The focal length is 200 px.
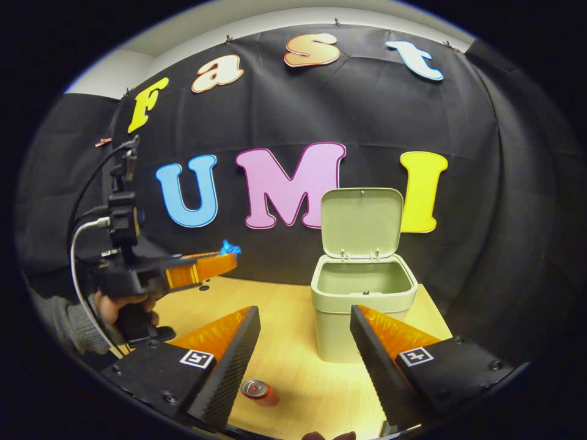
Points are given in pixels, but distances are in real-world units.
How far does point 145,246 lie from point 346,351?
0.98 m

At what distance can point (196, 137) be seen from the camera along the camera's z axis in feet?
1.94

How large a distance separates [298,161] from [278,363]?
2.076 ft

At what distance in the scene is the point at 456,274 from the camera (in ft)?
1.89

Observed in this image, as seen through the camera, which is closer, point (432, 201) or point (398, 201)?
point (398, 201)

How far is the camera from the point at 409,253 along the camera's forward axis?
0.61 metres

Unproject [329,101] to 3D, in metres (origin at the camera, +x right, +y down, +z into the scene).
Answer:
(0.102, -0.406, 0.487)

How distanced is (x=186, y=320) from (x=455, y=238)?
1027 mm

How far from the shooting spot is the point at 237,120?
55.1 centimetres

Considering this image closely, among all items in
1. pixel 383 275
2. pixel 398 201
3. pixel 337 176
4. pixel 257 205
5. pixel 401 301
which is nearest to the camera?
pixel 401 301

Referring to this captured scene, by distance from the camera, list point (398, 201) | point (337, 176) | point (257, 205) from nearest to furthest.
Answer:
1. point (398, 201)
2. point (337, 176)
3. point (257, 205)

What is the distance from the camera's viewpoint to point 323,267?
473 mm

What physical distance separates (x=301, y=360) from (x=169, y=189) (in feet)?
2.61

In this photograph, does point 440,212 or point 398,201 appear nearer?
point 398,201

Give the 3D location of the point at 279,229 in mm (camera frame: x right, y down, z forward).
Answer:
(-46, 36, 662)

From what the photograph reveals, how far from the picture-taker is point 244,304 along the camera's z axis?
0.67 metres

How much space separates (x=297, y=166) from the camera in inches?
22.32

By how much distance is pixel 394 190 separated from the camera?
0.38 m

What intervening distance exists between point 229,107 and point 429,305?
1.05 m

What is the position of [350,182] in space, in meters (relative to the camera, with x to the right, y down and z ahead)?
(0.166, -0.127, 0.556)

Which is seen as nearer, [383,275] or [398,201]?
[398,201]

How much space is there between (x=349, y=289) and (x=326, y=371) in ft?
0.91

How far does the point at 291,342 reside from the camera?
44.5 cm
